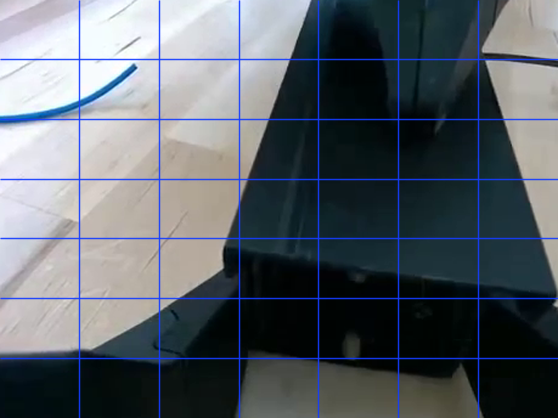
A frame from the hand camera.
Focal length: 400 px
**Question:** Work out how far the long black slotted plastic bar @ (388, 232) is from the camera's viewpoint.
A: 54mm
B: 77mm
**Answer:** B: 77mm

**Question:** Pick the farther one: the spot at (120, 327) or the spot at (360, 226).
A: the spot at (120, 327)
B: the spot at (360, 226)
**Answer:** A: the spot at (120, 327)

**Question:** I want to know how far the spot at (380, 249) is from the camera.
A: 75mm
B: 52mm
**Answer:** A: 75mm

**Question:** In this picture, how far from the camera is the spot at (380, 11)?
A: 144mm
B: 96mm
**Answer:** B: 96mm

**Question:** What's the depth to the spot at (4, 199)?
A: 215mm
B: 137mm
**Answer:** B: 137mm

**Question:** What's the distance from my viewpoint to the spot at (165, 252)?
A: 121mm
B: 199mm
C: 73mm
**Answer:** A: 121mm

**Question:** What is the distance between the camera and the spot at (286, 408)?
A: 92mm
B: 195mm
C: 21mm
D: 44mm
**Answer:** A: 92mm

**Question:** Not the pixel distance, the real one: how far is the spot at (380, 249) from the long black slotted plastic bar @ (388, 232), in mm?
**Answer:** 5mm

